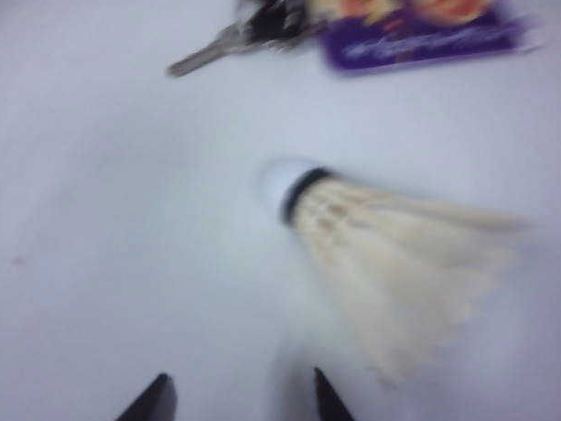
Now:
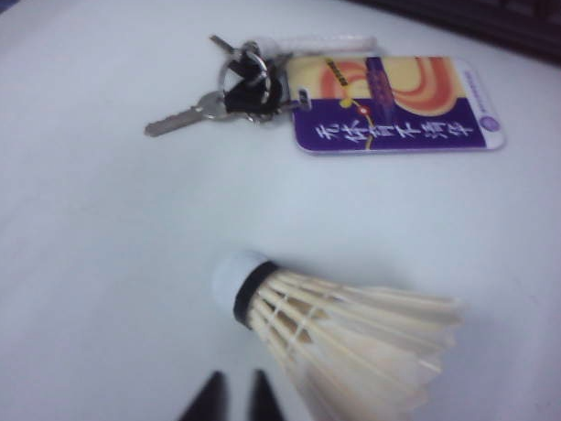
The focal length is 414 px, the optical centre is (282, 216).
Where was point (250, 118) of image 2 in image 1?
[273, 48]
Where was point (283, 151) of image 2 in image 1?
[312, 76]
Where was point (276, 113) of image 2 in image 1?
[300, 37]
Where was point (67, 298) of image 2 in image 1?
[122, 239]
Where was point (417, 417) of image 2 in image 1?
[489, 313]
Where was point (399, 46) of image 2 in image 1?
out of view
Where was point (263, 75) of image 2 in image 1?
[282, 0]
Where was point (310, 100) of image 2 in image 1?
[332, 22]
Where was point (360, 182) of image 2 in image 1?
[396, 98]
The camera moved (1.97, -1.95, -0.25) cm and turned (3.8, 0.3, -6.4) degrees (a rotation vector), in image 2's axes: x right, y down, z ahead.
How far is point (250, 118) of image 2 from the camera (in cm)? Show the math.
Same point in image 1: (273, 48)
Lens distortion: small
Corrected for the turn = (273, 48) rotated by (-3.8, -0.3, 6.4) degrees = (288, 79)
Shift in y = 79 - 118 = -39 px
Pixels from centre = 79 - 216 = -137 px
Depth = (focal length × move down - pixels from centre × move ahead) / shift = (414 × (-1.95) - (-137) × (-0.25)) / (-39) = (-807.3 - 34.25) / (-39) = -841.55 / (-39) = 21.6 cm
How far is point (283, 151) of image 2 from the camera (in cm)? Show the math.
Same point in image 1: (312, 76)
Lens distortion: small
Corrected for the turn = (312, 76) rotated by (-3.8, -0.3, 6.4) degrees = (323, 110)
Shift in y = 110 - 151 = -41 px
Pixels from centre = 110 - 216 = -106 px
Depth = (focal length × move down - pixels from centre × move ahead) / shift = (414 × (-1.95) - (-106) × (-0.25)) / (-41) = (-807.3 - 26.5) / (-41) = -833.8 / (-41) = 20.3 cm
